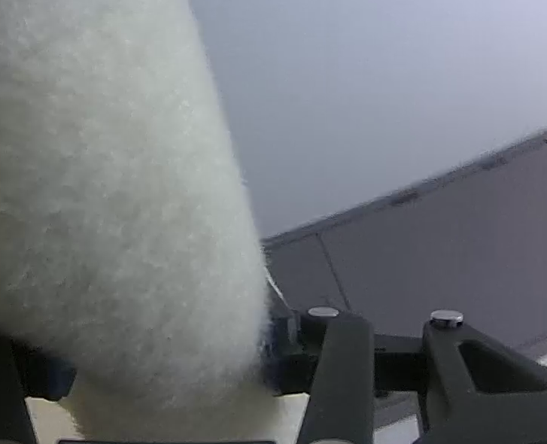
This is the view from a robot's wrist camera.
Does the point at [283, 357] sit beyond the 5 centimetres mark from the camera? yes
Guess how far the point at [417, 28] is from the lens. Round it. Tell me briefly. Looks like 181 centimetres.
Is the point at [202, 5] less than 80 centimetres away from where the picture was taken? no
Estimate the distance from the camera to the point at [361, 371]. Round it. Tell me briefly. The camera is 9 centimetres from the point at [361, 371].
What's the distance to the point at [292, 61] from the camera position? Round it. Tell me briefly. The point at [292, 61] sits about 179 centimetres away.
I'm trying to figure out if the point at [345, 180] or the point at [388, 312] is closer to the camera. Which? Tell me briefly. The point at [388, 312] is closer to the camera.
